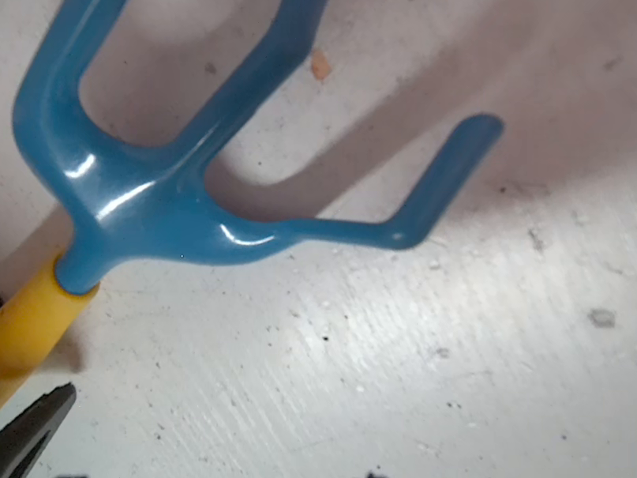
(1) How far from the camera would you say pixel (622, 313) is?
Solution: about 12.4 cm
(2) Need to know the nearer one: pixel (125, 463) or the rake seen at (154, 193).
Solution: the rake seen at (154, 193)
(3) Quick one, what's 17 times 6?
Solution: 17 times 6 is 102.
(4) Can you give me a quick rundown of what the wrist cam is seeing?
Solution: A blue three-pronged hand tool, like a small garden rake, lies on a scuffed whitish surface with its yellow handle running off the left edge. A dark pointed tip, probably a gripper finger, shows at the lower left. The surface has small specks and marks on it, and the tool casts soft shadows.
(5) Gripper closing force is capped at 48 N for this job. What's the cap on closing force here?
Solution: The closing force is capped at 48 N.
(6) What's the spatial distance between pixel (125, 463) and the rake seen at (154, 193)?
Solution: about 13.8 cm
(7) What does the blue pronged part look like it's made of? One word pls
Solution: Plastic
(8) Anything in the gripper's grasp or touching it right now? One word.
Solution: Nothing
